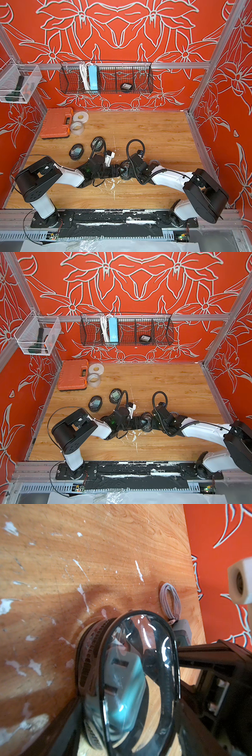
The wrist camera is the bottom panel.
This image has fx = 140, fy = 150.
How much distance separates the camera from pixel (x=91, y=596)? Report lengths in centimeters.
It's 12.4 centimeters away.
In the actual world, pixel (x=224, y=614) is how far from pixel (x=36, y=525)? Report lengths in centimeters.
Straight line: 61.2 centimeters.
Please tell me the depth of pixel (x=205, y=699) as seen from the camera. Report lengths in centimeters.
Roughly 13.0 centimeters.
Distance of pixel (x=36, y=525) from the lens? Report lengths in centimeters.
It's 9.4 centimeters away.
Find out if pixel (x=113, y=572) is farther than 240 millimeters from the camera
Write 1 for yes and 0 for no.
0
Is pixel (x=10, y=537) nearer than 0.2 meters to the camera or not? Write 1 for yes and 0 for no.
1
